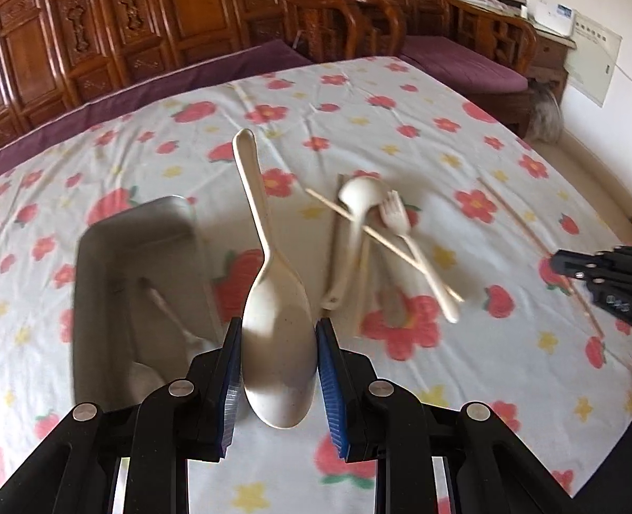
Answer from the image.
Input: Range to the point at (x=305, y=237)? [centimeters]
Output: Roughly 32.0 centimeters.
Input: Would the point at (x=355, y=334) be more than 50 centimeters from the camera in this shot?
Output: No.
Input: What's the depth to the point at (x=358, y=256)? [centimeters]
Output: Roughly 30.5 centimeters.
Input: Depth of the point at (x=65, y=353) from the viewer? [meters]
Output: Roughly 0.235 meters.
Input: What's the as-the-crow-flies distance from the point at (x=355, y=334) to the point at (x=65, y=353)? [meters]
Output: Roughly 0.276 meters.
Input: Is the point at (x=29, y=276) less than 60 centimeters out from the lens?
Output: Yes.
